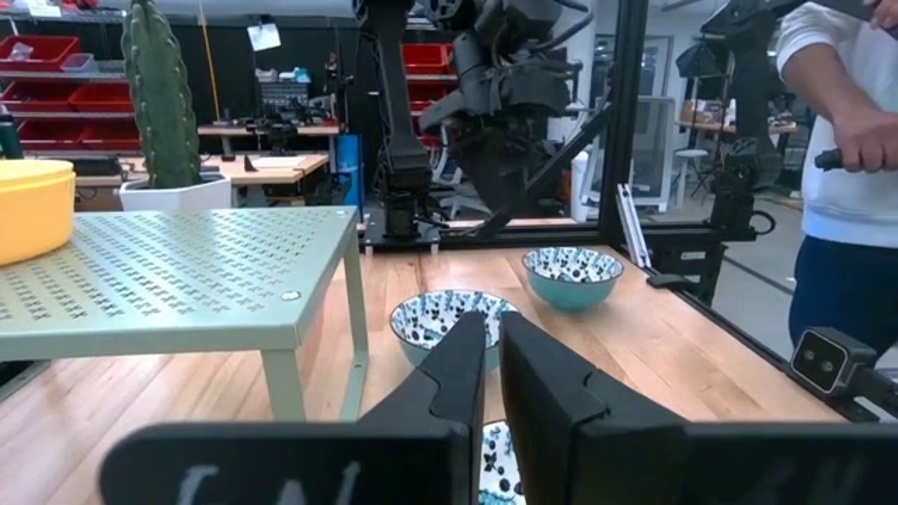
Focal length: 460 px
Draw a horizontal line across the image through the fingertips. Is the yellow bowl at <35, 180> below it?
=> No.
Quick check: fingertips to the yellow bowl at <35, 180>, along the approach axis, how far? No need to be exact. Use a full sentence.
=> The gripper's remaining advance to be level with the yellow bowl at <35, 180> is 18 centimeters.
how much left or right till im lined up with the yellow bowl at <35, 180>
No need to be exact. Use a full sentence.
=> Centering the tool tip on the yellow bowl at <35, 180> calls for a sideways translation of 27 centimeters left.
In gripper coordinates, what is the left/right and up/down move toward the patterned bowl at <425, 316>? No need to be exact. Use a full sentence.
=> The in-plane displacement from the gripper axis to the patterned bowl at <425, 316> amounts to 4 centimeters left and 15 centimeters down.
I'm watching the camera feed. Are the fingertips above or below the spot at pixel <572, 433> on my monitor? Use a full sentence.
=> The fingertips appear above the spot at pixel <572, 433> in the picture.
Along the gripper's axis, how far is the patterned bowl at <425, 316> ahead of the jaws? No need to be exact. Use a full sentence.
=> Counting only the direction the gripper points, the patterned bowl at <425, 316> is ahead of the jaw tips by 29 centimeters.
